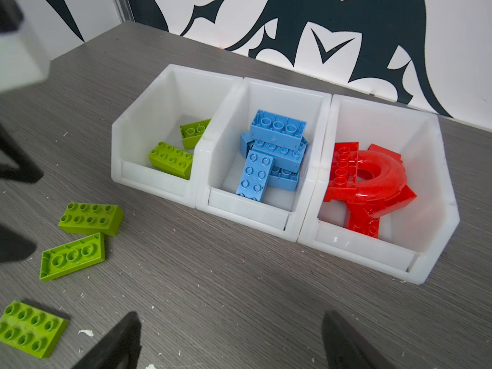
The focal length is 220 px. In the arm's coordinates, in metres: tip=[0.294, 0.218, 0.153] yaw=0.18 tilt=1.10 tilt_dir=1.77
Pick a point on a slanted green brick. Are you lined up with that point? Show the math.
Slanted green brick: at (27, 328)
Going straight down, the gripper lands at: (240, 346)
Gap right in the picture ≈ -0.209 m
Gap up in the picture ≈ 0.016 m
Picture right, in the arm's axes = (cos(yaw), sin(yaw)) = (cos(0.18), sin(0.18)) = (0.984, 0.179)
Picture up, in the arm's axes = (-sin(yaw), cos(yaw)) = (-0.179, 0.984)
Move = gap right × picture right + gap up × picture up = -0.209 × (0.984, 0.179) + 0.016 × (-0.179, 0.984) = (-0.209, -0.022) m
New position = tip + move = (0.294, 0.218) + (-0.209, -0.022) = (0.085, 0.196) m
Length of the move = √((-0.209)² + (-0.022)²) = 0.210 m
Lined up (within 0.02 m)? 0.210 ≥ 0.02, so no
